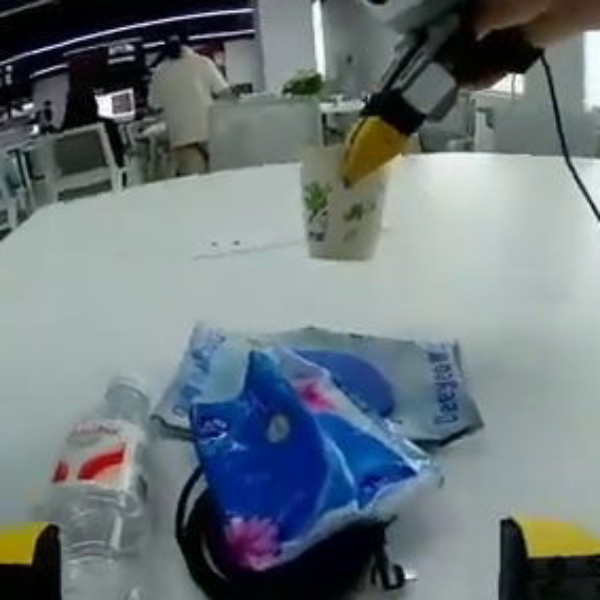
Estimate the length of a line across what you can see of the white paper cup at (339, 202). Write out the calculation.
Real span ≈ 5.6 cm
Edges: (303, 202), (383, 202)
Span in pixels = 383 − 303 = 80 px
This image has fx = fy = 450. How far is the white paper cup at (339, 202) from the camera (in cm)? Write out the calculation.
Distance = focal length × real span / span in pixels = 450 × 5.6 / 80 = 31.5 cm
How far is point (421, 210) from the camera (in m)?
0.690
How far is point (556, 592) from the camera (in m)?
0.063
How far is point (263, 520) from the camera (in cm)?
19.9
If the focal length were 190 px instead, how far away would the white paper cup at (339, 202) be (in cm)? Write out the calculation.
Distance = focal length × real span / span in pixels = 190 × 5.6 / 80 = 13.3 cm
